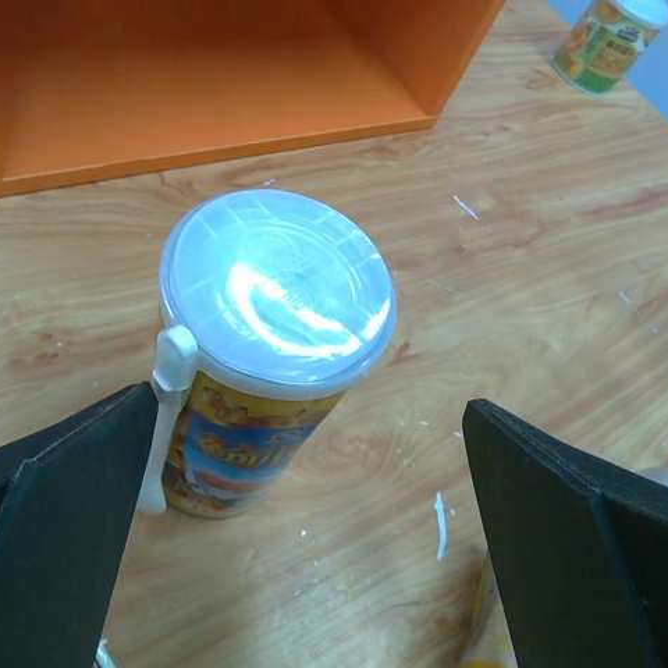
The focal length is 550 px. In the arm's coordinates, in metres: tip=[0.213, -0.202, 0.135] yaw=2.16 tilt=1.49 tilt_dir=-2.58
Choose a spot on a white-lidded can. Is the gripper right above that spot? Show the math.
White-lidded can: pixel (276, 299)
Going straight down, the gripper lands at: (309, 406)
Offset right in the image ≈ -0.016 m
Offset up in the image ≈ 0.018 m
Image right, in the arm's axes = (cos(yaw), sin(yaw)) = (cos(2.16), sin(2.16)) = (-0.556, 0.831)
Image up, in the arm's axes = (-sin(yaw), cos(yaw)) = (-0.831, -0.556)
Move = offset right · image right + offset up · image up = -0.016 · (-0.556, 0.831) + 0.018 · (-0.831, -0.556) = (-0.006, -0.023) m
New position = tip + move = (0.213, -0.202) + (-0.006, -0.023) = (0.207, -0.225) m
Length of the move = √((-0.006)² + (-0.023)²) = 0.024 m
Lined up (within 0.02 m)? 0.024 ≥ 0.02, so no
